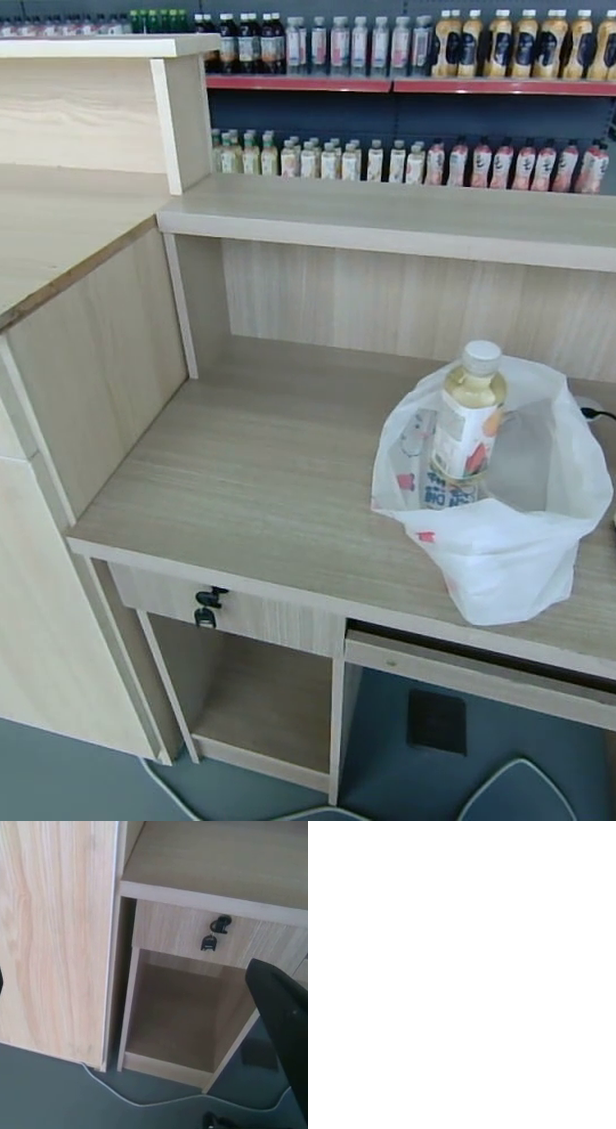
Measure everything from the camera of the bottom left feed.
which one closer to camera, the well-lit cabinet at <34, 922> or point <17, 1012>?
the well-lit cabinet at <34, 922>
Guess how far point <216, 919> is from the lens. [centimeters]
roughly 53.7cm
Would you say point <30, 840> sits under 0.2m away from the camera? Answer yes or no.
no
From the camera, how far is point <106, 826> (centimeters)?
roughly 44.2cm
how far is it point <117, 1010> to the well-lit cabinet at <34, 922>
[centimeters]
roughly 32.9cm
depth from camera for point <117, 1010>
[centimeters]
roughly 80.3cm
